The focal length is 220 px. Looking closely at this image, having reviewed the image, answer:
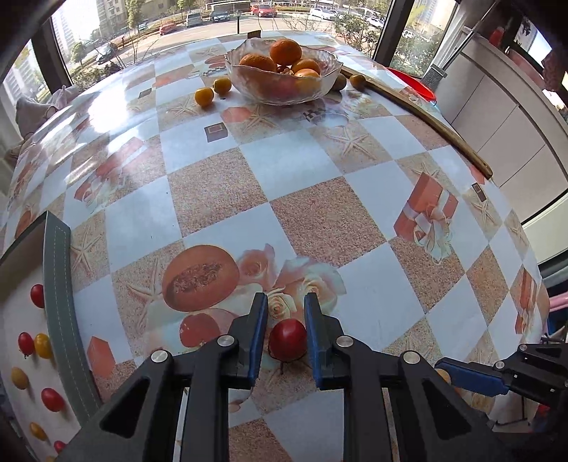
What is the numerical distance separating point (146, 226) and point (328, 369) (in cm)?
15.1

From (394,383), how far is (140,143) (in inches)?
10.50

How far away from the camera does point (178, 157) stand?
0.165 meters

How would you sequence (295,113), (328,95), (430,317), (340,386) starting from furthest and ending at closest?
(328,95)
(295,113)
(430,317)
(340,386)

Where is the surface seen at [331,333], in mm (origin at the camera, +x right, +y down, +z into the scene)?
(20, 39, 87)

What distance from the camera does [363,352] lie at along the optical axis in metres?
0.070

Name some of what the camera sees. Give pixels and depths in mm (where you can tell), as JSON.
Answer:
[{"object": "red cherry tomato", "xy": [287, 339], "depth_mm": 109}, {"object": "long wooden stick", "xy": [426, 116], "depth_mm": 216}, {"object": "grey-rimmed tray", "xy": [58, 302]}]

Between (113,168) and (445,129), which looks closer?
(113,168)

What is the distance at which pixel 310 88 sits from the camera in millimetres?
170

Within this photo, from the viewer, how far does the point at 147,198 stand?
148 millimetres

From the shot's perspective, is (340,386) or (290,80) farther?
(290,80)

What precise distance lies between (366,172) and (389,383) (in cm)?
16.2

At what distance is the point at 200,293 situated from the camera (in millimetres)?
127

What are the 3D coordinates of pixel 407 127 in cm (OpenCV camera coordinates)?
(15.1, -14.4, 21.3)

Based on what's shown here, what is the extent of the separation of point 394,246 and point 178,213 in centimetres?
16.1

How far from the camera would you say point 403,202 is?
166 millimetres

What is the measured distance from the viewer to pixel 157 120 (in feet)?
0.603

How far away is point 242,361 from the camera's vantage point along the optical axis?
0.071 meters
